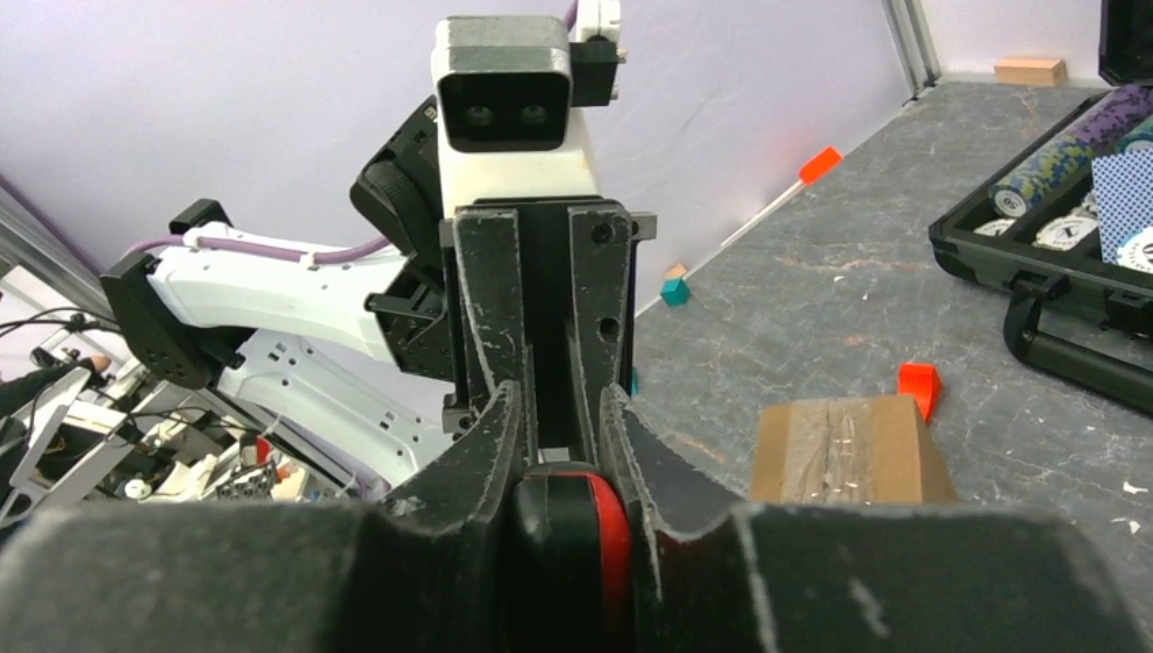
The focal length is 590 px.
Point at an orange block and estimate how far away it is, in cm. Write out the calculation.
Location: (918, 380)
Endpoints: (902, 365), (935, 400)
Apparent size = √((935 - 902)² + (400 - 365)²) = 48 px
Real size ≈ 3.5 cm
Depth = focal length · real size / apparent size = 590 · 3.5 / 48 = 43.0 cm
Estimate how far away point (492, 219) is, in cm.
19.4
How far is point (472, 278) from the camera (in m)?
0.195
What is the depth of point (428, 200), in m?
0.277
